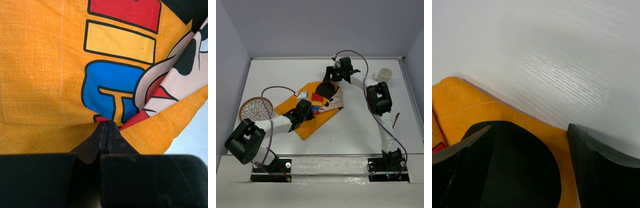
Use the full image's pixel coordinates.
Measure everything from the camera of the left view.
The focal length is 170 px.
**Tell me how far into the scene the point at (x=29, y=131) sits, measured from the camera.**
The point at (x=29, y=131) is at a depth of 6.3 in.

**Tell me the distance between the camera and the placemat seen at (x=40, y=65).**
The estimated depth of the placemat seen at (x=40, y=65) from the camera is 6.1 in.

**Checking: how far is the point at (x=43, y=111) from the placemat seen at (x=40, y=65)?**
The 3D distance between the point at (x=43, y=111) and the placemat seen at (x=40, y=65) comes to 1.6 in.

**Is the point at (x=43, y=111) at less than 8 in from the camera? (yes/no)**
yes

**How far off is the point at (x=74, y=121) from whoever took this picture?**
In camera coordinates, the point at (x=74, y=121) has a depth of 6.4 in.

